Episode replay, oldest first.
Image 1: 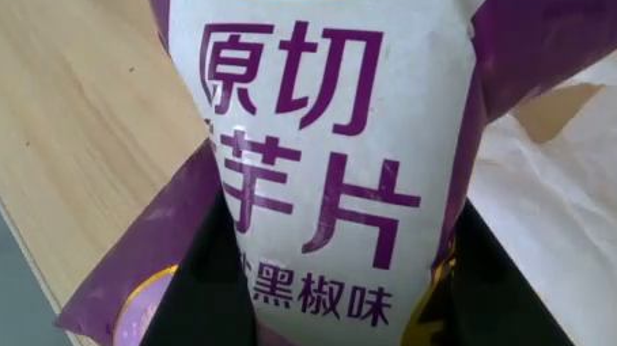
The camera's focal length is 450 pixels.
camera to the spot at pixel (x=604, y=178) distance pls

Around 27.0 cm

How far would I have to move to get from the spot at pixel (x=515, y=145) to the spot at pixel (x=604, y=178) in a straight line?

Around 5.6 cm

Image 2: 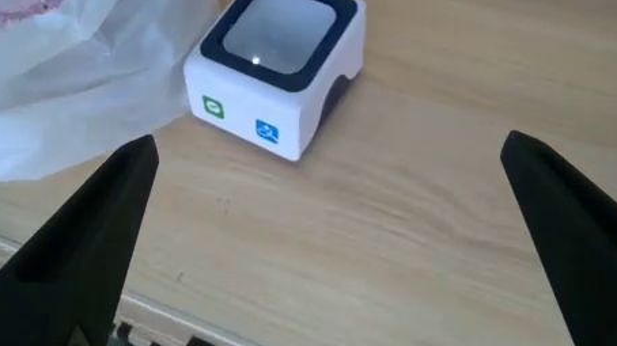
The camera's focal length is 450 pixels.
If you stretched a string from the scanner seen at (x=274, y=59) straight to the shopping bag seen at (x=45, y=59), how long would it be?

Around 13.5 cm

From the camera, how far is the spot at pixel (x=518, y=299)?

Around 27.5 cm

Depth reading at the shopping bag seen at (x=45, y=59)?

Around 24.2 cm

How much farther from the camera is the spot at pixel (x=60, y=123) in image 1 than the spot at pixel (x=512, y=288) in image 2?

20.0 cm

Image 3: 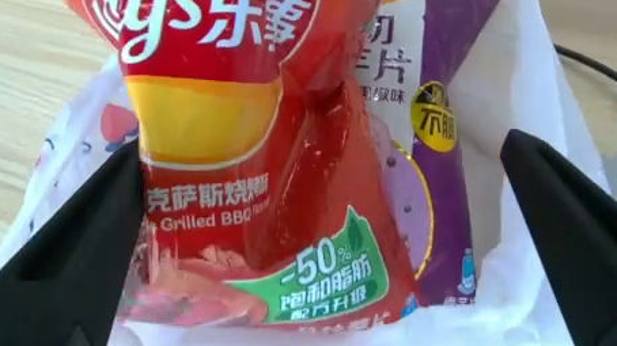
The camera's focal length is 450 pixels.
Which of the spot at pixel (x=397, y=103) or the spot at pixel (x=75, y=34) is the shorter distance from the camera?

The spot at pixel (x=397, y=103)

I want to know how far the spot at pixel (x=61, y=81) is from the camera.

Around 34.8 cm

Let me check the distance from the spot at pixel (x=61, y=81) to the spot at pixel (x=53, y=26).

Around 7.2 cm

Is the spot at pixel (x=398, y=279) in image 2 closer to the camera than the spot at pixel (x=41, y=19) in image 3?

Yes

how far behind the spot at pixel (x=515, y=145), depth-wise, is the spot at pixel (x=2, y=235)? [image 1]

Around 115.8 cm

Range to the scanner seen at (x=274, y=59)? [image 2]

Around 29.4 cm

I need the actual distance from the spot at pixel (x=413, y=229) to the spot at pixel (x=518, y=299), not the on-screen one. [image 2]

Around 7.5 cm

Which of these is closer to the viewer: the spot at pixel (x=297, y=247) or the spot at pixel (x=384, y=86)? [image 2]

The spot at pixel (x=297, y=247)

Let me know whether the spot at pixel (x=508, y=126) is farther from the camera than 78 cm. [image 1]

No

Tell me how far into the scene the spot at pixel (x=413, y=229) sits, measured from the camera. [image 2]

Around 29.6 cm

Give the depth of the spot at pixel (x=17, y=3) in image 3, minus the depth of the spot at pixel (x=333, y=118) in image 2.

6.3 cm

